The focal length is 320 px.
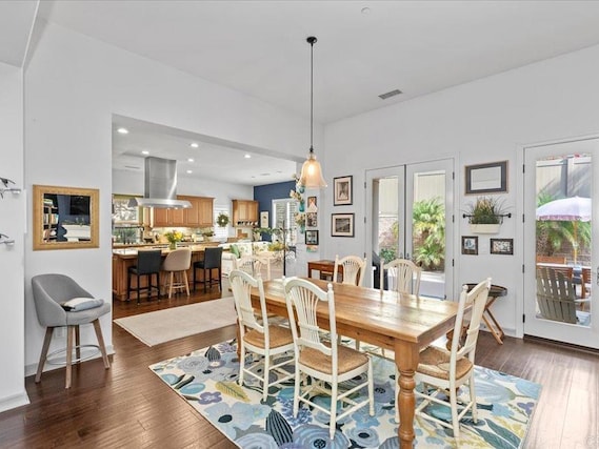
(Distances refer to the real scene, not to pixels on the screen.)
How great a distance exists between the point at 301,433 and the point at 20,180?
2.87 metres

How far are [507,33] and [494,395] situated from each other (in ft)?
11.3

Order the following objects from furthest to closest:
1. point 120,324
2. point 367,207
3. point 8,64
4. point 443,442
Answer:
point 367,207
point 120,324
point 8,64
point 443,442

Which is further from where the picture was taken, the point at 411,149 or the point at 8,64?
the point at 411,149

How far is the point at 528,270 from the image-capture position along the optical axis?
398 cm

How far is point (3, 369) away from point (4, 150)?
168 cm

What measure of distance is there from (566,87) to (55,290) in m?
5.87

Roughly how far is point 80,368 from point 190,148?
4864 mm

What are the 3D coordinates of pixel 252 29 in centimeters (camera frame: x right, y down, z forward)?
(-47, -195, 323)

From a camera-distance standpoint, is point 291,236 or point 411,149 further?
point 291,236

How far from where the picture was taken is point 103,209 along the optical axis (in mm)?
3472

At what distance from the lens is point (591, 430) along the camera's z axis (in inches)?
86.1

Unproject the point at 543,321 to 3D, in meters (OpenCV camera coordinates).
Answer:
(2.98, 1.18, 3.90)

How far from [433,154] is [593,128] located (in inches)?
68.5

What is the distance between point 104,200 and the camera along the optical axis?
3483 mm

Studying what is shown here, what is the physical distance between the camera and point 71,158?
328cm

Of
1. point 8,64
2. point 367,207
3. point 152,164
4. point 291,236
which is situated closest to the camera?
point 8,64

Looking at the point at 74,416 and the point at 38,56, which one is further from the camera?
the point at 38,56

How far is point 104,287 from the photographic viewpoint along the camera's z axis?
3.52 metres

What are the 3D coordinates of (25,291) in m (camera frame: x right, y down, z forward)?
(-2.53, 0.62, 3.00)

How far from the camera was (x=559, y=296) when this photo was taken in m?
3.80

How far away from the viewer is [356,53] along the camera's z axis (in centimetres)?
364

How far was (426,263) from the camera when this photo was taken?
4.80 meters
